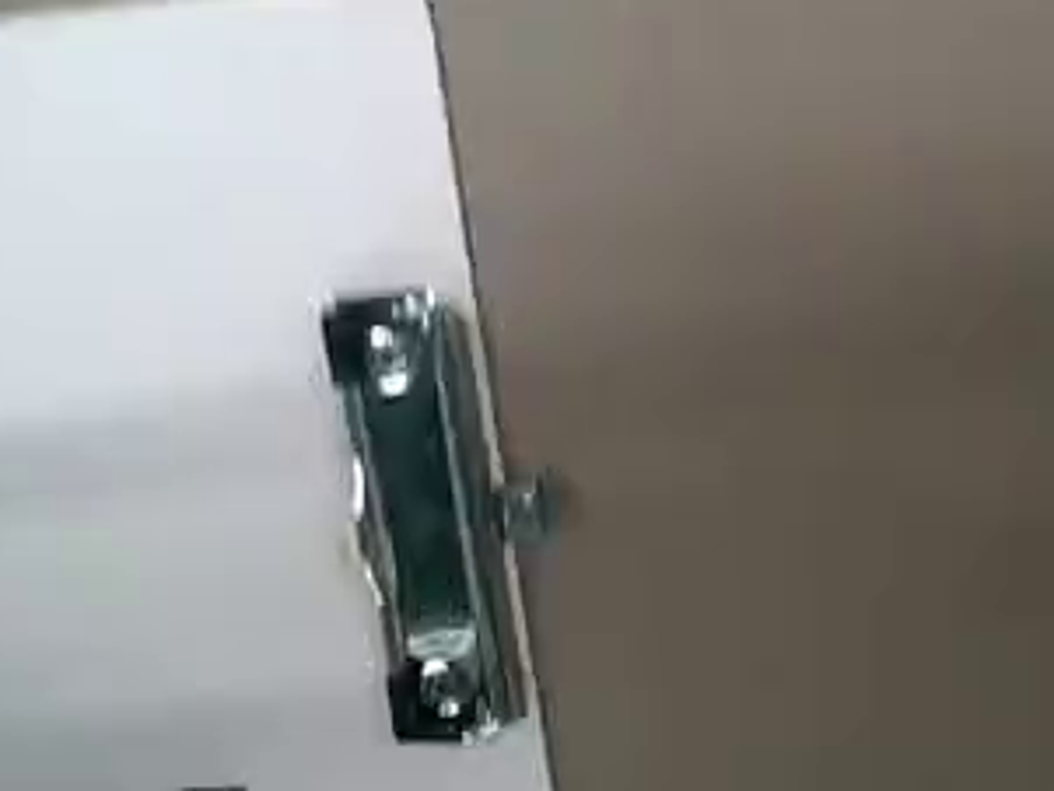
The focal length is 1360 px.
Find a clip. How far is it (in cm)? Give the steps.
Position in the image: (421, 516)
Edge pixels: (413, 292), (483, 738)
Span in the image = sqrt((483 - 413)^2 + (738 - 292)^2) = 451 px
True span ≈ 9.6 cm
Depth = focal length * true span / span in the image = 1360 * 9.6 / 451 = 28.9 cm
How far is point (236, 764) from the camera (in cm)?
30.0
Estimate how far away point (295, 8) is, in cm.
26.2
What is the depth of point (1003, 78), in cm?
26.2
